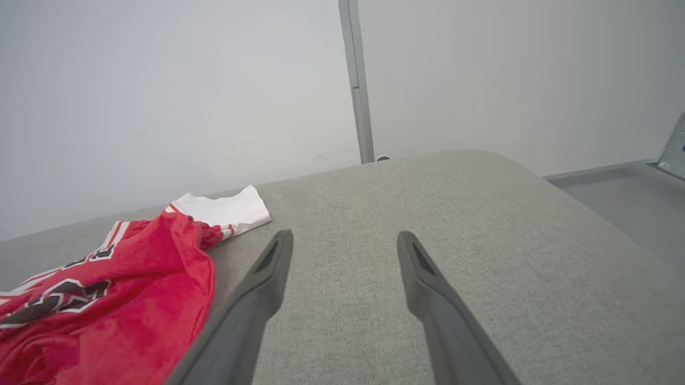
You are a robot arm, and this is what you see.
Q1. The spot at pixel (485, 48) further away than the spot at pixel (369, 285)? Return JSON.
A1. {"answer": true}

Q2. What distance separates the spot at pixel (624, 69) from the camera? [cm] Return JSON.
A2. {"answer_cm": 61.2}

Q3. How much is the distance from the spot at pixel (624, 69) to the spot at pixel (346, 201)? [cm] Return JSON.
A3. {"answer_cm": 80.8}

